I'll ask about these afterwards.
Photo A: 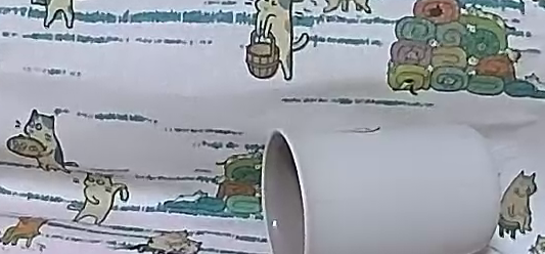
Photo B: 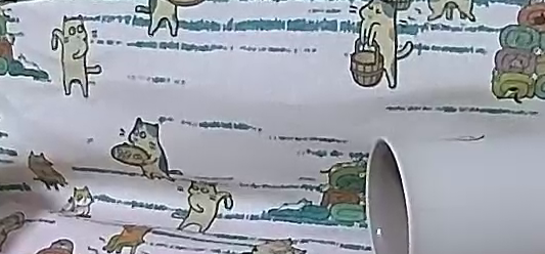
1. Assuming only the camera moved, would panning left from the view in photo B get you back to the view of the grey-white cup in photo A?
No.
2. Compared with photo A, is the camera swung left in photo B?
Yes.
